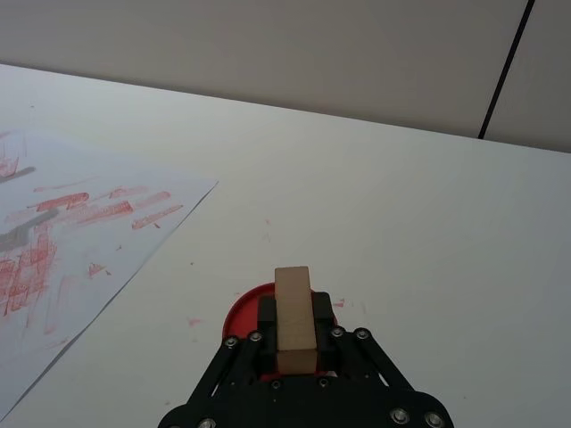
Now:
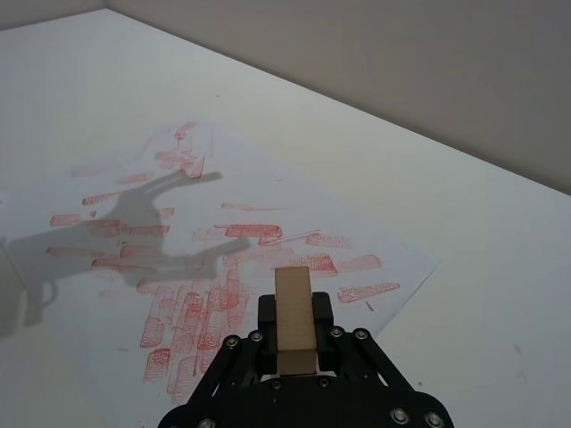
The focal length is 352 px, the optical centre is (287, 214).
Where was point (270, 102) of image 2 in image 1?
[83, 101]
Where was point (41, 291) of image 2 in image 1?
out of view
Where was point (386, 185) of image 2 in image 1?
[180, 140]
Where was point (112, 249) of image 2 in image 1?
out of view
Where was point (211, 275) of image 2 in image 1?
[23, 243]
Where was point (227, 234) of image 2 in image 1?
[38, 210]
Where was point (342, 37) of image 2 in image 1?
[126, 29]
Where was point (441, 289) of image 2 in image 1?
[215, 199]
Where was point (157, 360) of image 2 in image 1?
out of view
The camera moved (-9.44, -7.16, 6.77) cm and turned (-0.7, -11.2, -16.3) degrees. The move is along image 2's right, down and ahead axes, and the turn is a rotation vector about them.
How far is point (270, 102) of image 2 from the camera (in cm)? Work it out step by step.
Match in image 1: (83, 101)
Lens distortion: small
With the camera's turn undone = (83, 101) rotated by (0.7, 11.2, 16.3) degrees = (201, 66)
Shift in x = 201 - 270 = -69 px
Pixels from centre = 201 - 287 = -86 px
Depth = (focal length * move right - pixels from centre * move ahead) / shift = (352 * (-9.44) - (-86) * 6.77) / (-69) = (-3322.88 - (-582.22)) / (-69) = -2740.66 / (-69) = 39.7 cm
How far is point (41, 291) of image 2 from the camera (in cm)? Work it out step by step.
Match in image 1: out of view, so can't triangulate
Depth by eye ≈ 22.3 cm
